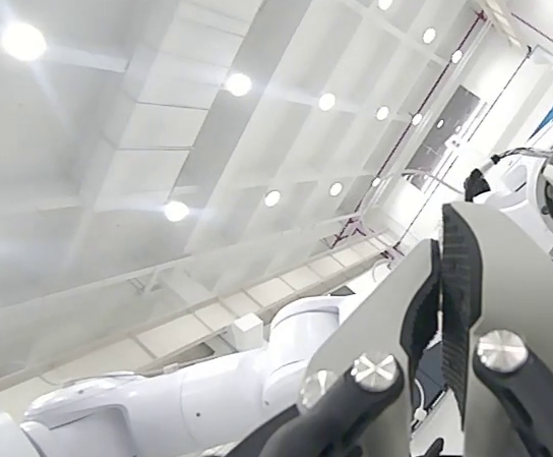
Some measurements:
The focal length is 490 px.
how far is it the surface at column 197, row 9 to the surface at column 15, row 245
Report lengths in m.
about 2.222 m

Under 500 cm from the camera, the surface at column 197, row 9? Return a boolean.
true

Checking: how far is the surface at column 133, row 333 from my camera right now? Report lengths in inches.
about 218.4 in

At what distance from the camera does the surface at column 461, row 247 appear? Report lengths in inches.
about 4.0 in

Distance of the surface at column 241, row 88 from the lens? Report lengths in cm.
about 448.8 cm

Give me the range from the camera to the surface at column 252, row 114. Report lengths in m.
about 4.729 m

